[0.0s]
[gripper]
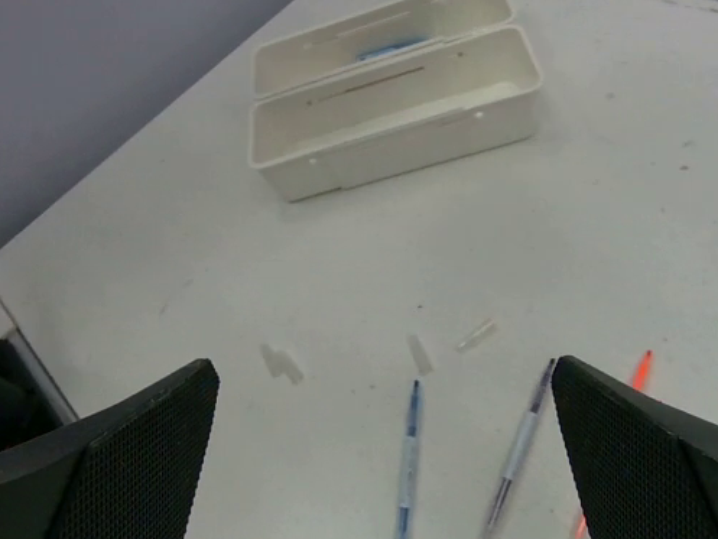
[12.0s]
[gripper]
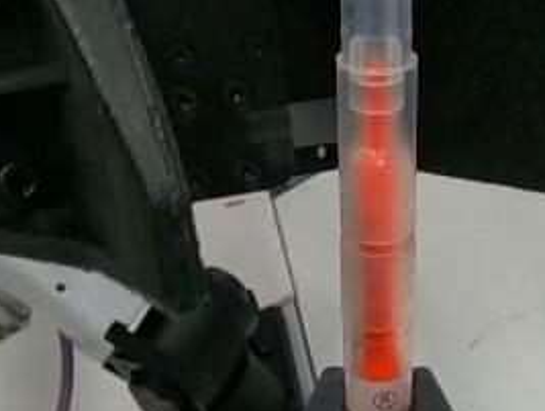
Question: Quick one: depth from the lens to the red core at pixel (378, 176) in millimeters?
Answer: Along the camera's viewing axis, the red core at pixel (378, 176) is 104 millimetres out.

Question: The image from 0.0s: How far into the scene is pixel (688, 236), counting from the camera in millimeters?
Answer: The z-distance from the camera to pixel (688, 236) is 420 millimetres.

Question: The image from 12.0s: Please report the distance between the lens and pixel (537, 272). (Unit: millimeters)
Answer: The camera sees pixel (537, 272) at a depth of 532 millimetres.

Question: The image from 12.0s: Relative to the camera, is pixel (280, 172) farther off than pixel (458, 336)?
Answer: no

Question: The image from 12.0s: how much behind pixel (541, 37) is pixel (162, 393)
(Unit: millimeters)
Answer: Behind pixel (541, 37), at a greater camera distance, sits pixel (162, 393), by 374 millimetres.

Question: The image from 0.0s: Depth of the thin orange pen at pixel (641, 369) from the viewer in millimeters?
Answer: From where the picture was taken, the thin orange pen at pixel (641, 369) is about 374 millimetres away.

